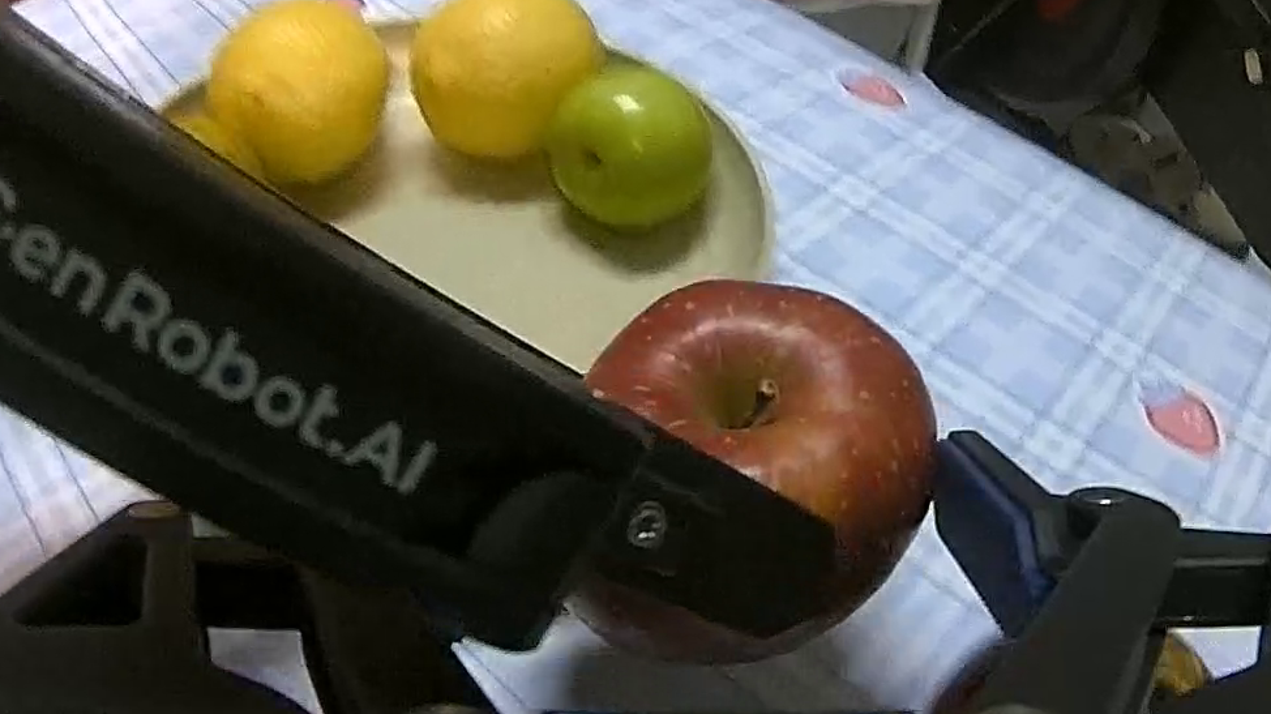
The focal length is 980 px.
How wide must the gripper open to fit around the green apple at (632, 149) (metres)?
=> 0.046 m
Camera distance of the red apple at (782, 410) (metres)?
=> 0.131 m
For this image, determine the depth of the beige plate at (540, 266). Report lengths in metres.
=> 0.261 m
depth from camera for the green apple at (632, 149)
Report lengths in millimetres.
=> 259 mm
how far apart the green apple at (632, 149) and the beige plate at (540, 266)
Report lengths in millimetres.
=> 40 mm
